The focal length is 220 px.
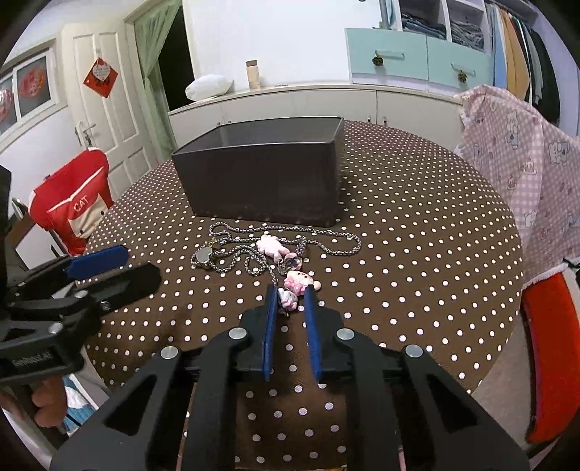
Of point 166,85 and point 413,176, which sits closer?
point 413,176

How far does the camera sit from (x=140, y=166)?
170.2 cm

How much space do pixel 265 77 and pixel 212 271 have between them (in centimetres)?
149.7

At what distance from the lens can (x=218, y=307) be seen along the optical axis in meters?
0.13

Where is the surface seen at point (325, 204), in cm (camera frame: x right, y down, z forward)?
(2.6, -2.3, 16.2)

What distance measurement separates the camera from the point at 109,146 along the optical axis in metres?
1.27

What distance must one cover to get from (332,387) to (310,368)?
0.59 inches

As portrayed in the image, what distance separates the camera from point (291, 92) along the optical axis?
0.84 metres

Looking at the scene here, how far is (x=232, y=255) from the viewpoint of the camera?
16.2 cm

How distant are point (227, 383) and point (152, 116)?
97.82 inches

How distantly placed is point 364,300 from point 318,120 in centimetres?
17.4

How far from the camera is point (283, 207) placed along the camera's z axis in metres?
0.17

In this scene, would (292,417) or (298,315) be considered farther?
(298,315)

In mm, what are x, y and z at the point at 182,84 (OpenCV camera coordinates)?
(-1097, -1536, 1698)

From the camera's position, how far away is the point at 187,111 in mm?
1013

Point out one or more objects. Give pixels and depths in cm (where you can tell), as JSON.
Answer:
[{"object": "pink checked cloth", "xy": [525, 152]}, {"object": "dark open box", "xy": [264, 180], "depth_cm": 16.2}, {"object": "red cover", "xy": [73, 202]}]

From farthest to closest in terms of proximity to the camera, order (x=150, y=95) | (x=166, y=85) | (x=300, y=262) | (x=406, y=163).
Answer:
(x=166, y=85) → (x=150, y=95) → (x=406, y=163) → (x=300, y=262)

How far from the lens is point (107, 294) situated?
7.6cm
